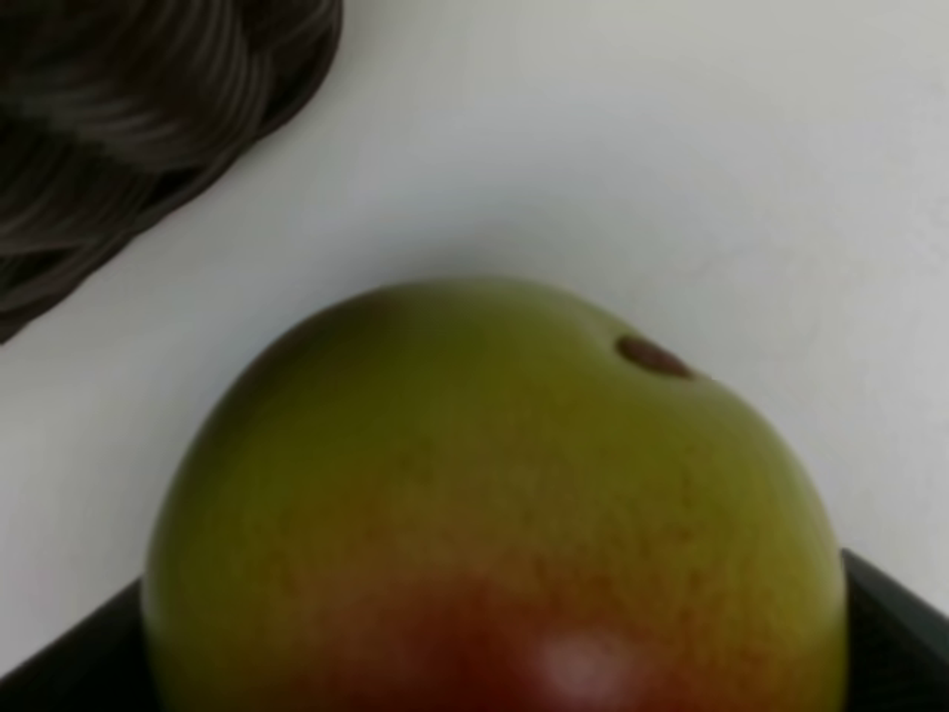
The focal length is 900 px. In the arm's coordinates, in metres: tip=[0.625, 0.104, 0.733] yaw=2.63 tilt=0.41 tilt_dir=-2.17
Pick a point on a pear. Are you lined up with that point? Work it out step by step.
Pear: at (496, 505)
Going straight down, the gripper lands at: (509, 581)
Offset right in the image ≈ -0.004 m
Offset up in the image ≈ 0.018 m
Image right, in the arm's axes = (cos(yaw), sin(yaw)) = (cos(2.63), sin(2.63)) = (-0.872, 0.490)
Image up, in the arm's axes = (-sin(yaw), cos(yaw)) = (-0.490, -0.872)
Move = offset right × image right + offset up × image up = -0.004 × (-0.872, 0.490) + 0.018 × (-0.490, -0.872) = (-0.005, -0.018) m
Goal = tip + move = (0.625, 0.104) + (-0.005, -0.018) = (0.620, 0.086) m
Distance to move = √((-0.005)² + (-0.018)²) = 0.019 m
Lined up (within 0.02 m)? 0.019 < 0.02, so yes
